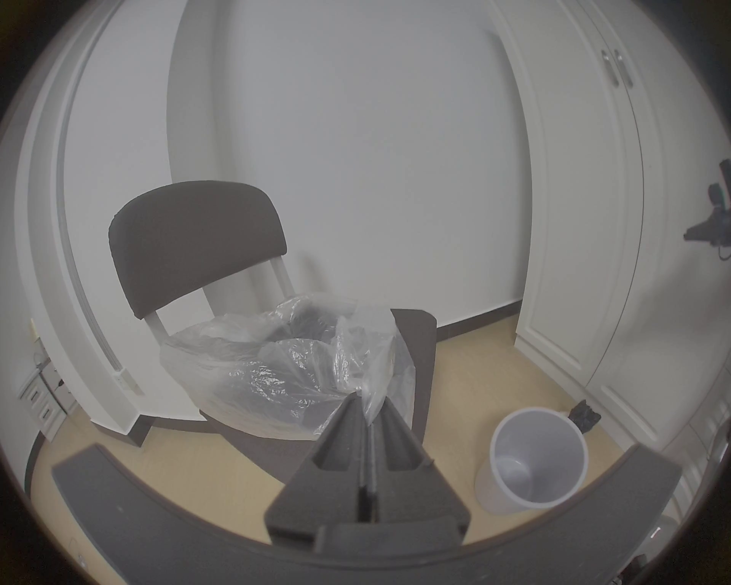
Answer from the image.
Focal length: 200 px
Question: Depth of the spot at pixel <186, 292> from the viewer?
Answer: 0.270 m.

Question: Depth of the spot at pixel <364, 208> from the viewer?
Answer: 0.661 m.

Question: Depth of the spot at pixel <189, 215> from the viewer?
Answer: 0.266 m.

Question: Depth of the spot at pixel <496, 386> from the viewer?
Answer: 0.638 m.

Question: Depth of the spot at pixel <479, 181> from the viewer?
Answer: 0.683 m.

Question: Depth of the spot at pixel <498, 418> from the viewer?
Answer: 0.520 m.

